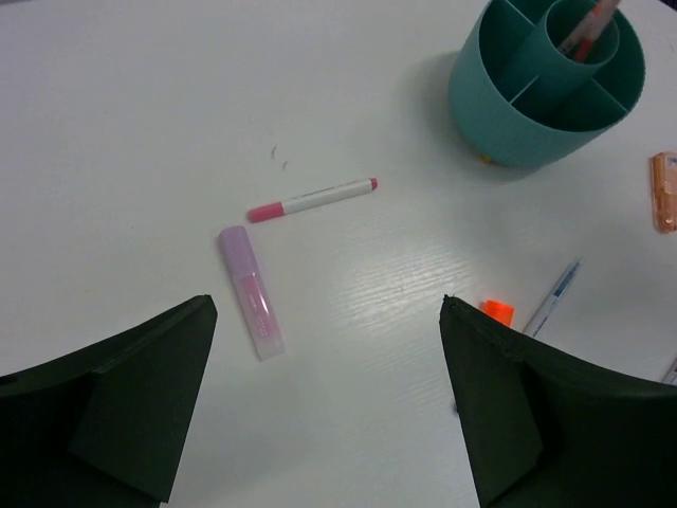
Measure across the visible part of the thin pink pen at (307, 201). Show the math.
Real size ≈ 12.6 cm
Endpoints: (246, 218), (376, 183)
Apparent size = √((376 - 246)² + (218 - 183)²) = 135 px
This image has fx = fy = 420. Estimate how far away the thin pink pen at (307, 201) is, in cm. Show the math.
Depth = focal length · real size / apparent size = 420 · 12.6 / 135 = 39.2 cm
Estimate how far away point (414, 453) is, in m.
0.355
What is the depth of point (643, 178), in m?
0.435
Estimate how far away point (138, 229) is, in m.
0.367
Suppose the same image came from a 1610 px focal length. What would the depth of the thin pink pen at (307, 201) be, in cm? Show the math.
Depth = focal length · real size / apparent size = 1610 · 12.6 / 135 = 150.3 cm
